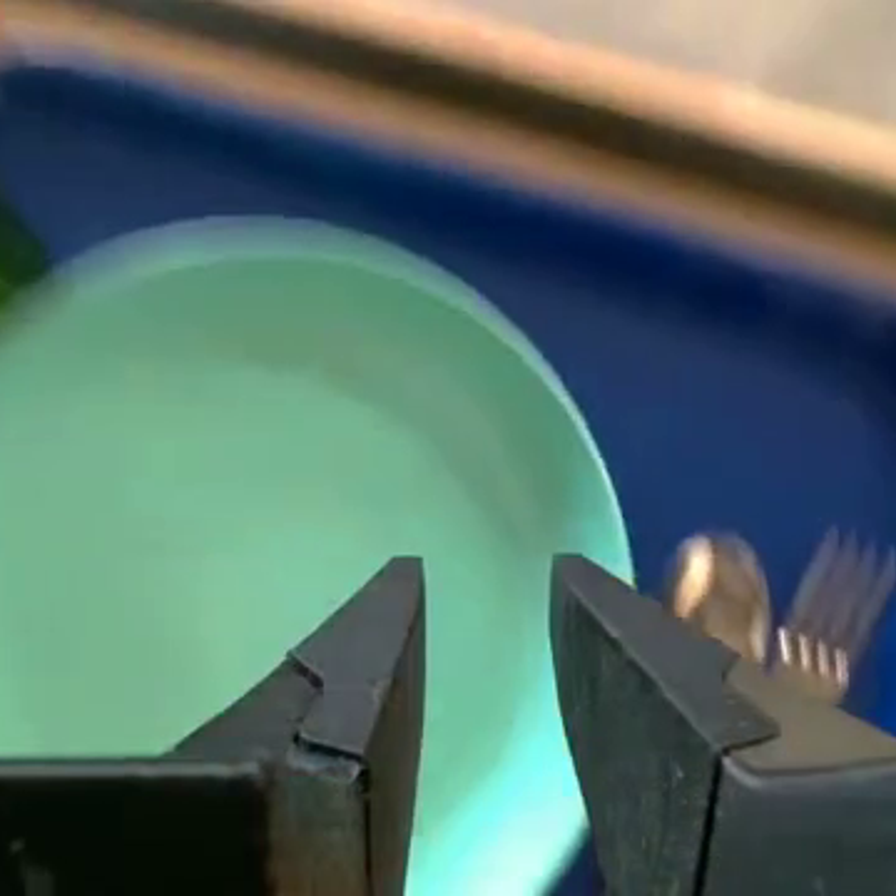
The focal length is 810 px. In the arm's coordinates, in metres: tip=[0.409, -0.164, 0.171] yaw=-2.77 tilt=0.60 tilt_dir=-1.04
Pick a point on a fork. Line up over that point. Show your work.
Fork: at (847, 581)
Where the gripper would land: (497, 618)
Offset right in the picture ≈ 0.124 m
Offset up in the picture ≈ 0.014 m
Picture right, in the arm's axes = (cos(yaw), sin(yaw)) = (cos(-2.77), sin(-2.77)) = (-0.932, -0.363)
Picture up, in the arm's axes = (-sin(yaw), cos(yaw)) = (0.363, -0.932)
Move = offset right × picture right + offset up × picture up = 0.124 × (-0.932, -0.363) + 0.014 × (0.363, -0.932) = (-0.110, -0.058) m
Goal = tip + move = (0.409, -0.164) + (-0.110, -0.058) = (0.299, -0.222) m
Distance to move = √((-0.110)² + (-0.058)²) = 0.124 m
Lined up before the move (within 0.02 m)? 0.124 ≥ 0.02, so no
